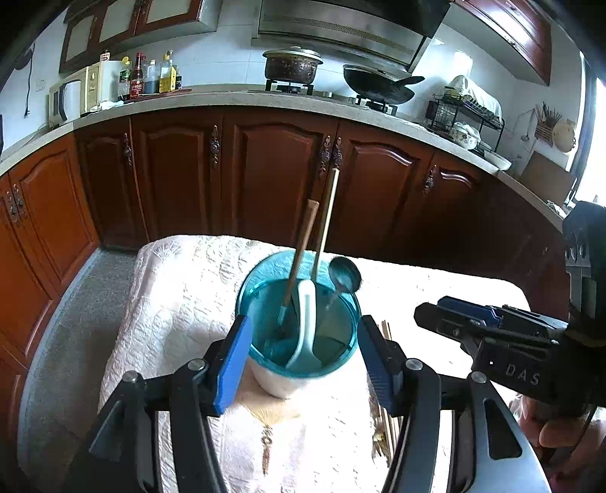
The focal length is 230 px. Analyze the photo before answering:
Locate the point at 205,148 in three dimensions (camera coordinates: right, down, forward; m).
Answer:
(-0.359, -0.414, 0.731)

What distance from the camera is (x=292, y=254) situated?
0.243 meters

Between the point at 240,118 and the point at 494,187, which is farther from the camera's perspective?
the point at 494,187

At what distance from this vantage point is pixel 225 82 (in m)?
0.972

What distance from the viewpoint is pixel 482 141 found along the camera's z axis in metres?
0.983

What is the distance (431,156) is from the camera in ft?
2.483

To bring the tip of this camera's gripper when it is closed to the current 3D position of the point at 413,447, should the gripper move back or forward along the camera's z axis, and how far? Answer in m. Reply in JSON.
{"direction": "back", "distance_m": 0.089}

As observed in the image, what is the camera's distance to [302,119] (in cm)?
68.6

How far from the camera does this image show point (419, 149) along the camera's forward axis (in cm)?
74.2

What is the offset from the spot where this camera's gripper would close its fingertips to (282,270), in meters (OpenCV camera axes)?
(-0.021, -0.024, 0.117)

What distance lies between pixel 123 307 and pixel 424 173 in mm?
1448

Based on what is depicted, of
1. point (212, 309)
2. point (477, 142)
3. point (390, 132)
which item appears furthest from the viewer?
point (477, 142)

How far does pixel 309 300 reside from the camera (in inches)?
7.78

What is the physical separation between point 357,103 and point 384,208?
1.626ft

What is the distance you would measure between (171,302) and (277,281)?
179 millimetres

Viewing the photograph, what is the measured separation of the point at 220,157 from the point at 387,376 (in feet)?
2.868

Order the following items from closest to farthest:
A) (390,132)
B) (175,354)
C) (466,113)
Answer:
1. (175,354)
2. (390,132)
3. (466,113)

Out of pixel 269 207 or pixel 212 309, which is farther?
pixel 269 207

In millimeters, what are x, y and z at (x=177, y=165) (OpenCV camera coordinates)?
(-493, -373, 763)

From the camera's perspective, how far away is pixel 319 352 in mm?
217

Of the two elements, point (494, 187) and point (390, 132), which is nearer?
point (390, 132)

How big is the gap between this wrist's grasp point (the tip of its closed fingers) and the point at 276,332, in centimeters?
11.3

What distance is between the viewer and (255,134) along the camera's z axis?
0.714 m

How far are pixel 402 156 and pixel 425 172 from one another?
12.8 centimetres

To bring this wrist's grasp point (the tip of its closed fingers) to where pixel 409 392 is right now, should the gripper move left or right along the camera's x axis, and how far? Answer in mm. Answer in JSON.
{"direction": "right", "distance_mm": 38}

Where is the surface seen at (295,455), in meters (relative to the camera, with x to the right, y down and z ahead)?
(-0.009, 0.220, 0.195)

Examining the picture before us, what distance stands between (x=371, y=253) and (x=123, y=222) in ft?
4.123
